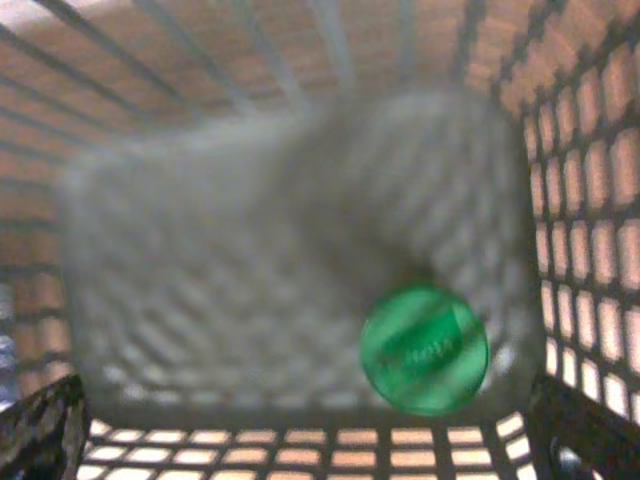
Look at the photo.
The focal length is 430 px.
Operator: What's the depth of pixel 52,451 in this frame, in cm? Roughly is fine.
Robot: I'd estimate 8 cm.
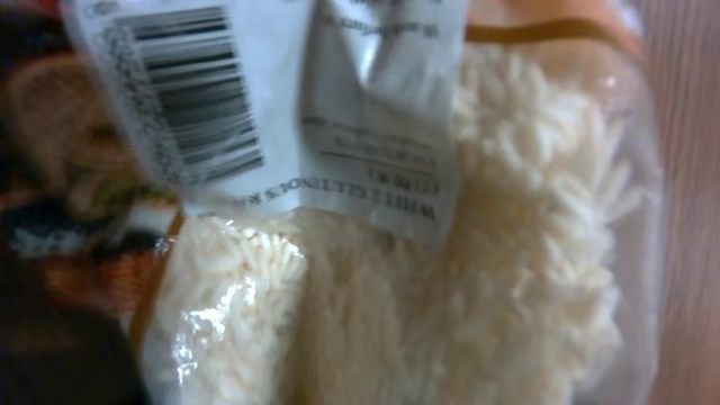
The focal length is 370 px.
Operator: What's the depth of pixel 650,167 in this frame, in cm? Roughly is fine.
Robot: I'd estimate 11 cm.
